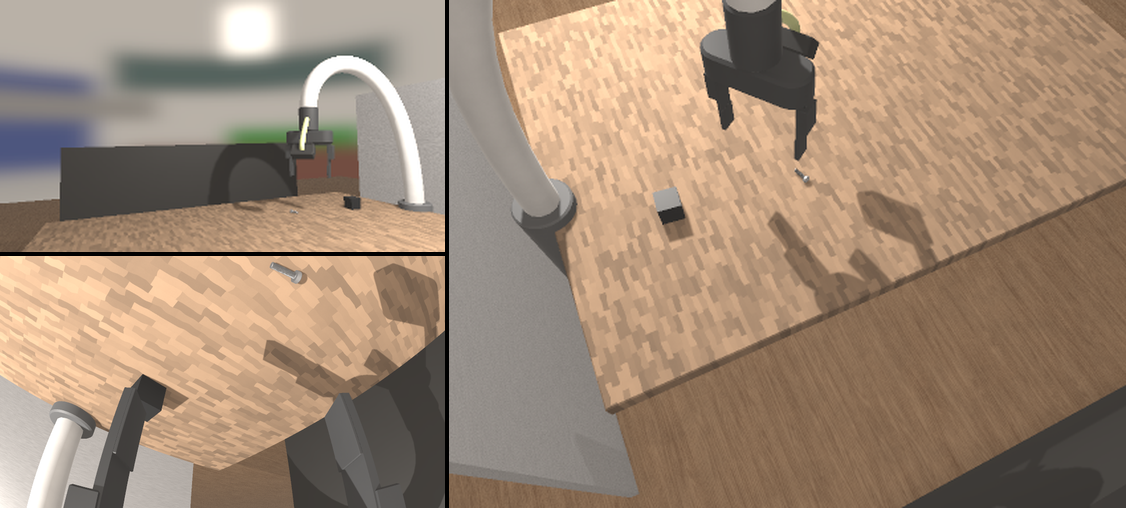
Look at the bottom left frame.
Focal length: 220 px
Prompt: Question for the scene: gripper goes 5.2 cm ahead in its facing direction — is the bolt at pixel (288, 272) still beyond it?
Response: yep

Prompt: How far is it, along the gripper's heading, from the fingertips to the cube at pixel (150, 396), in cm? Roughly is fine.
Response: Roughly 8 cm ahead of the tips.

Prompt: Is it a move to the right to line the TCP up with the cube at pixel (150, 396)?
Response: nope

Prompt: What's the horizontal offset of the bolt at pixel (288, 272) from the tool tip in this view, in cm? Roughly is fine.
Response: That's 4 cm right.

